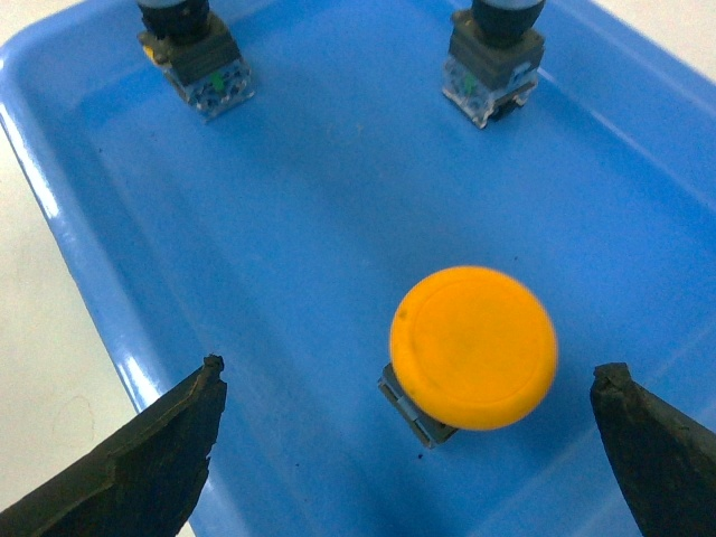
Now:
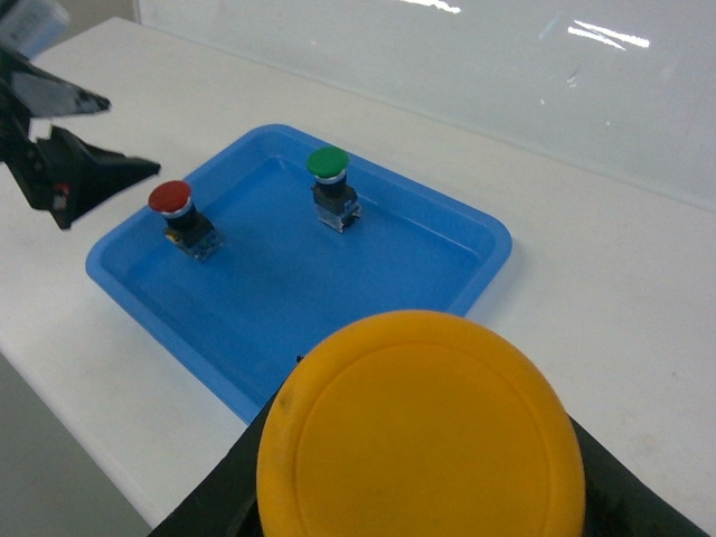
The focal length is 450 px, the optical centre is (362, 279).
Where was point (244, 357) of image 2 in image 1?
[241, 338]
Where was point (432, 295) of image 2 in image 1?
[648, 313]
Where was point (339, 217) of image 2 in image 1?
[492, 95]
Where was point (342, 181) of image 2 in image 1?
[532, 14]
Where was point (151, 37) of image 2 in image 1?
out of view
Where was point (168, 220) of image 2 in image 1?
[145, 12]
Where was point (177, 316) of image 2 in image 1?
[139, 214]
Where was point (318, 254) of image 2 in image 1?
[427, 160]
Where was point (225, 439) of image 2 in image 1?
hidden
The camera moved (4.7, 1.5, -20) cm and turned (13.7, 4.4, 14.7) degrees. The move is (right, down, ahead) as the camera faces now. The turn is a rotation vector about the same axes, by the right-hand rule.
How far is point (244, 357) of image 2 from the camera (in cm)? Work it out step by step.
Match in image 1: (241, 338)
Lens distortion: small
Corrected for the turn = (241, 338) rotated by (-13.7, -4.4, -14.7) degrees = (229, 492)
Disparity in y = 492 − 357 = 135 px
Pixels from centre = 492 − 279 = 213 px
Depth = (focal length × move down − pixels from centre × move ahead) ÷ disparity = (450 × 1.5 − 213 × (-20)) ÷ 135 = (675 − (-4260)) ÷ 135 = 4935 ÷ 135 = 36.6 cm
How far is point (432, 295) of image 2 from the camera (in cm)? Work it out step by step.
Match in image 1: (648, 313)
Lens distortion: small
Corrected for the turn = (648, 313) rotated by (-13.7, -4.4, -14.7) degrees = (622, 350)
Disparity in x = 622 − 432 = 190 px
Pixels from centre = 622 − 362 = 260 px
Depth = (focal length × move right − pixels from centre × move ahead) ÷ disparity = (450 × 4.7 − 260 × (-20)) ÷ 190 = (2115 − (-5200)) ÷ 190 = 7315 ÷ 190 = 38.5 cm
